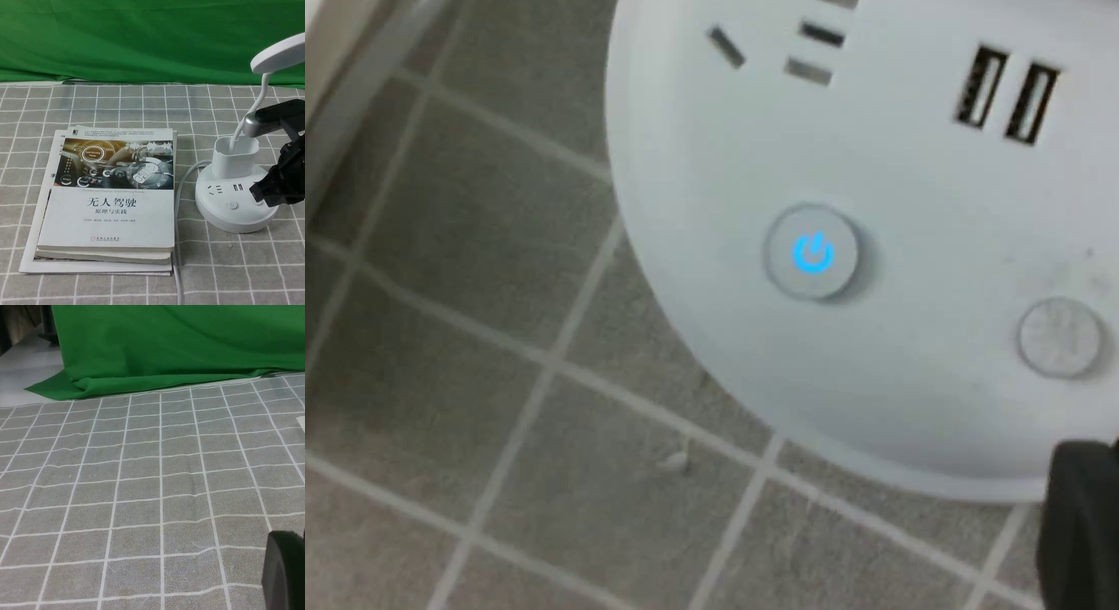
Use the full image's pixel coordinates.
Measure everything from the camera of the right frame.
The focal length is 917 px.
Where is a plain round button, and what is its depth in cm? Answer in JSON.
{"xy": [1060, 338], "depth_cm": 14.8}
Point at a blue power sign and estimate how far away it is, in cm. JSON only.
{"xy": [812, 251], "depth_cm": 14.9}
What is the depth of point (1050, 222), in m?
0.148
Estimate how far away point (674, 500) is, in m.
0.187
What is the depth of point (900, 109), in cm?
14.9
